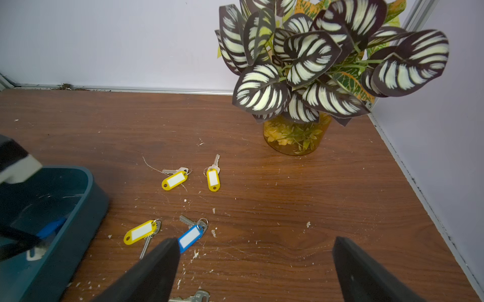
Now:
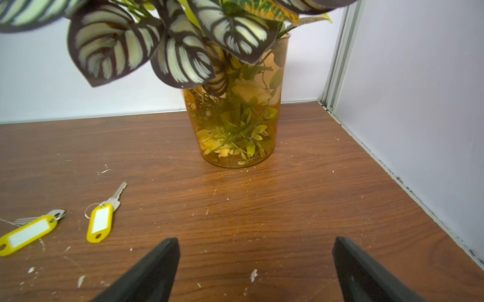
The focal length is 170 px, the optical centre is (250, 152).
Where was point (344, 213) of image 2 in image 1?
[367, 199]
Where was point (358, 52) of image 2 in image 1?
hidden
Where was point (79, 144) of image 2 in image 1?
[173, 118]
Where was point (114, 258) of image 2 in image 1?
[227, 201]
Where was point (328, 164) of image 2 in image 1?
[361, 162]
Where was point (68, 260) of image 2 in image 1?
[202, 198]
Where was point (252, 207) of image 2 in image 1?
[305, 186]
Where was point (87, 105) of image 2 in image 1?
[170, 84]
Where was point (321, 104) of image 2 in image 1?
hidden
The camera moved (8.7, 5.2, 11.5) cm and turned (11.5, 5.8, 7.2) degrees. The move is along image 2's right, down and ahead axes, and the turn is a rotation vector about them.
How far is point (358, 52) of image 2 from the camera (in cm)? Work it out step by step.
In image 1: hidden, so can't triangulate
Estimated depth: about 39.3 cm
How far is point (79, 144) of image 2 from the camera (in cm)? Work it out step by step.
In image 1: (173, 118)
Lens distortion: small
Without the rotation = (173, 118) rotated by (-11.5, -5.8, -7.2) degrees = (151, 163)
Disparity in x = 151 - 79 = 72 px
Pixels from centre = 151 - 250 = -99 px
Depth = (focal length * move right - pixels from centre * move ahead) / disparity = (170 * 8.7 - (-99) * 11.5) / 72 = (1479 - (-1138.5)) / 72 = 2617.5 / 72 = 36.4 cm
